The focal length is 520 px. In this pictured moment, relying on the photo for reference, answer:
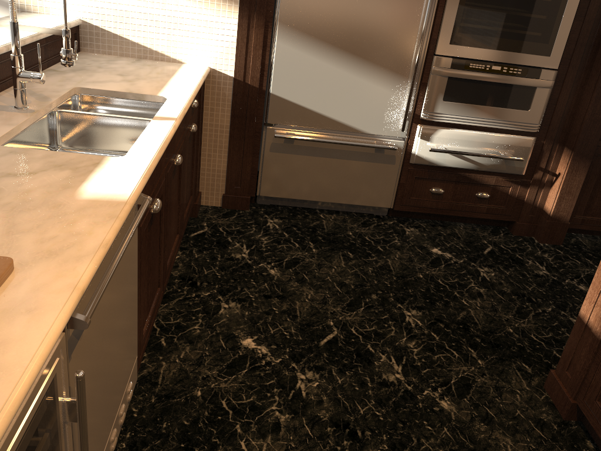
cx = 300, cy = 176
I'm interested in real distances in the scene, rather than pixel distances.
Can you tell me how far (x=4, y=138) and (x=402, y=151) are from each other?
229 centimetres

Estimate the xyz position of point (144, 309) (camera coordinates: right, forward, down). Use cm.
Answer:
(-59, 196, 50)

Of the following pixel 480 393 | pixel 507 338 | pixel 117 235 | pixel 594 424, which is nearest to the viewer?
pixel 117 235

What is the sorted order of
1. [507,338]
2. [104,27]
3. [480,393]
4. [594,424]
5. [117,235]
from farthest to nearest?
[104,27]
[507,338]
[480,393]
[594,424]
[117,235]

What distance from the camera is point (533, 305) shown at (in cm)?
280

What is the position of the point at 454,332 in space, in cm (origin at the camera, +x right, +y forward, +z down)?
(75, 251, 75)

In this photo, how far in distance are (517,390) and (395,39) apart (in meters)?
1.92

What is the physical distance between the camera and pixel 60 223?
126cm

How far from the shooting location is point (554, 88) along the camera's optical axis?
10.4 feet

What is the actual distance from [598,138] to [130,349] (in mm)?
2934

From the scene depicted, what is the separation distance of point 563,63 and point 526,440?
7.06 feet

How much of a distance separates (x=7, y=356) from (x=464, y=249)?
2.86 m

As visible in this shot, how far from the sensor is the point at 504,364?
234 centimetres

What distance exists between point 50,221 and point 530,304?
2.48 meters

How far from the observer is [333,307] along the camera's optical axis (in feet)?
8.43

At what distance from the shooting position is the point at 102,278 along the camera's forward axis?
1.22m

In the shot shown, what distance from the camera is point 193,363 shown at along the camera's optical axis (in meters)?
2.11

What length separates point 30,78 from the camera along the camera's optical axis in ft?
6.27

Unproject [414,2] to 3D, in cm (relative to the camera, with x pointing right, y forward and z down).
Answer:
(64, 293, -98)

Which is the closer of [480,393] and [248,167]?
[480,393]

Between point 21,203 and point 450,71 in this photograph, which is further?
point 450,71

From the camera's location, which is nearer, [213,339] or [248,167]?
[213,339]

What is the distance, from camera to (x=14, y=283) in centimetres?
103
